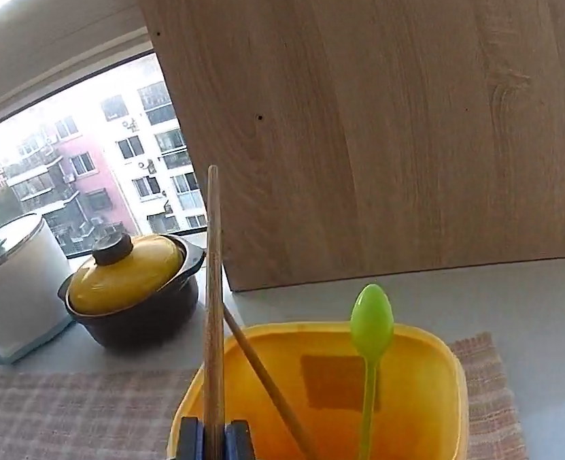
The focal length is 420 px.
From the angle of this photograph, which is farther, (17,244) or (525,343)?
(17,244)

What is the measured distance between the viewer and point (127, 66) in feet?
1.72

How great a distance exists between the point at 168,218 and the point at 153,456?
40.3 cm

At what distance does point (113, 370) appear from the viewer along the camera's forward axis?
0.44 m

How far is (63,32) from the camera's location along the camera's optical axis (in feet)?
1.42

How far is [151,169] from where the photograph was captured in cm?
61.3

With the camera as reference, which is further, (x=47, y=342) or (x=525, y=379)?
(x=47, y=342)

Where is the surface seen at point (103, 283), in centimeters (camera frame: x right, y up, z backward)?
(-19.9, -5.6, -43.5)

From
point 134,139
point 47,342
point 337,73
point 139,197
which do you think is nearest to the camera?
point 337,73

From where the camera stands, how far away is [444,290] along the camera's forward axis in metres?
0.45

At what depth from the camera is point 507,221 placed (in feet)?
1.48

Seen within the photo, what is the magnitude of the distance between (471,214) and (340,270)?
0.573 ft

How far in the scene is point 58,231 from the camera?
2.193 feet

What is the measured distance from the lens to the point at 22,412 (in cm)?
39.5

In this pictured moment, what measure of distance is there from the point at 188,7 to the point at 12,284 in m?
0.41

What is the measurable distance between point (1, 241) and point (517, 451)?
0.65 m

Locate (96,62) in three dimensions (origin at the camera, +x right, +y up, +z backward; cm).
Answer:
(-22.5, 22.9, -47.5)

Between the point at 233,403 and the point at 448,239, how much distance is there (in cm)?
33.8

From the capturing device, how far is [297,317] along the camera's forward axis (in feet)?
1.51

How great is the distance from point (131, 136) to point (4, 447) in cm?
46.2

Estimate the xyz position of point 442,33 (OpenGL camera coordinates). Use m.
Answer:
(0.173, 0.212, -0.383)

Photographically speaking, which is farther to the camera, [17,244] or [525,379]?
[17,244]

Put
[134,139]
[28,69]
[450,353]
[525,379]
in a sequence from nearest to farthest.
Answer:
1. [450,353]
2. [525,379]
3. [28,69]
4. [134,139]
